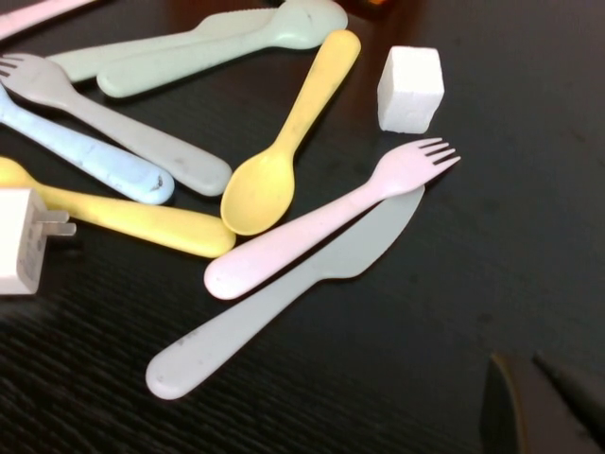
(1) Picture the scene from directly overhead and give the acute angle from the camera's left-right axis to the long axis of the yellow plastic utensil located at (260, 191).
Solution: 67°
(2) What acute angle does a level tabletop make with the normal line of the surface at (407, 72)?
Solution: 88°
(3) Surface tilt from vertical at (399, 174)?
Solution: 81°
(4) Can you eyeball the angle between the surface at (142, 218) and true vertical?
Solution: 85°
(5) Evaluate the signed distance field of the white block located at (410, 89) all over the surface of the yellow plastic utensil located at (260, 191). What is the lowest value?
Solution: 2.0 centimetres
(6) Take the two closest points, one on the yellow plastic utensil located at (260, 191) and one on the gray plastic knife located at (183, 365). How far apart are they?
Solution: 2.3 centimetres
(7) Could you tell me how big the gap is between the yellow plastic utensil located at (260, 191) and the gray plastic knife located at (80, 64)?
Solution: 3.8 centimetres
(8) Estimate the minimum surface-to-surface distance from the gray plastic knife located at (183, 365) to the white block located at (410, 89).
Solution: 3.8 centimetres
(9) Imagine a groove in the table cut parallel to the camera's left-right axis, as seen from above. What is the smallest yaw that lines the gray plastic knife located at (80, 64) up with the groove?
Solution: 26°
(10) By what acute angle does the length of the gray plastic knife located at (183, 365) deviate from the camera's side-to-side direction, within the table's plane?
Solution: 39°
